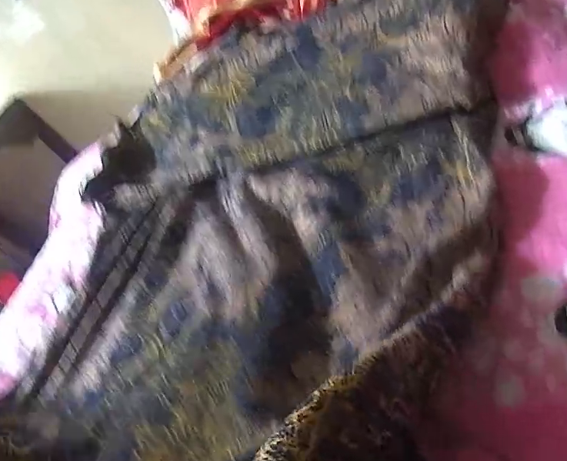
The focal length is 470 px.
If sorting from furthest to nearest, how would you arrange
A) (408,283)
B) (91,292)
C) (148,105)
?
1. (148,105)
2. (91,292)
3. (408,283)

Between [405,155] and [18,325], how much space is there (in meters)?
0.44

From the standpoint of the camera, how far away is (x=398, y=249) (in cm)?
23.5

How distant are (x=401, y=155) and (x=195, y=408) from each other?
19.2cm

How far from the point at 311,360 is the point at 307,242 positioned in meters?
0.08

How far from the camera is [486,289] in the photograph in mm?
195

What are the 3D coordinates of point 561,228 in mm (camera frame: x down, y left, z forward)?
(-10, -129, 198)

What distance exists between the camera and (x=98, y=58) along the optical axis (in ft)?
5.33

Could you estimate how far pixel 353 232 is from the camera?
262 mm

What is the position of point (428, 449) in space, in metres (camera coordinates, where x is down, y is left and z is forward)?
(0.079, -0.056, 0.159)

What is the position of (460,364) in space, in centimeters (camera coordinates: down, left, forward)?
(5.1, -7.3, 17.9)

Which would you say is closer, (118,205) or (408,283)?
(408,283)

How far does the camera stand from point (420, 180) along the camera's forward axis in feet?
0.86

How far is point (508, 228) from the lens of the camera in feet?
0.70

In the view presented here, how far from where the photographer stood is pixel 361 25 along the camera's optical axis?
369 millimetres

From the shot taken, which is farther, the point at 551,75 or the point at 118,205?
the point at 118,205

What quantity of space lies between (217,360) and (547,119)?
0.24 metres

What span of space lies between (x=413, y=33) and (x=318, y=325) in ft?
0.74

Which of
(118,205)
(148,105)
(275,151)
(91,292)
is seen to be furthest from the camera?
(148,105)

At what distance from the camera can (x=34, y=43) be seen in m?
1.57

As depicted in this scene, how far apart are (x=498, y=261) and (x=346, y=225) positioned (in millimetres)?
91

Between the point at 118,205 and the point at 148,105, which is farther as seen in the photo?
the point at 148,105

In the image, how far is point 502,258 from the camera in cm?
20.5
